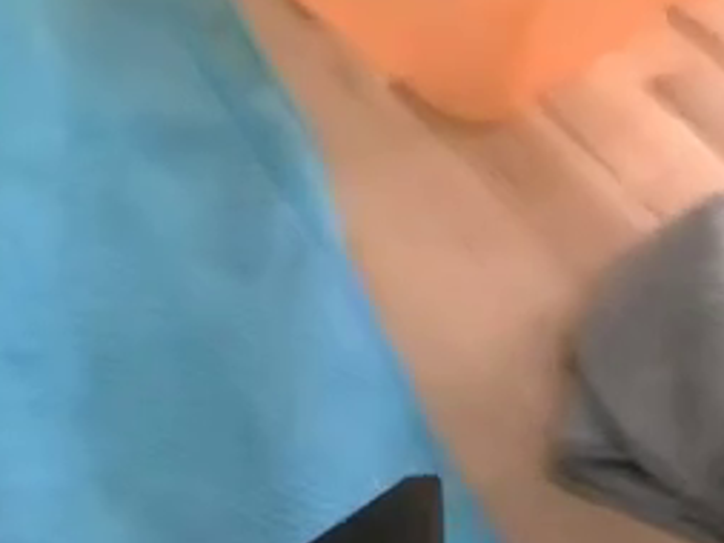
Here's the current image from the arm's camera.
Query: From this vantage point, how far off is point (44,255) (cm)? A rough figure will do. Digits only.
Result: 27
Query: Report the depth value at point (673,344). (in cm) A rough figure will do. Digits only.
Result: 22
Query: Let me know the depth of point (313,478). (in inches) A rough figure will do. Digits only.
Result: 9
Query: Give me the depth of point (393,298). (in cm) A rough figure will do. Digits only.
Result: 28
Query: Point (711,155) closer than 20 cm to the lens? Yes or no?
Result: No
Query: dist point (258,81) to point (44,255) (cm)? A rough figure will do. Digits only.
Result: 9
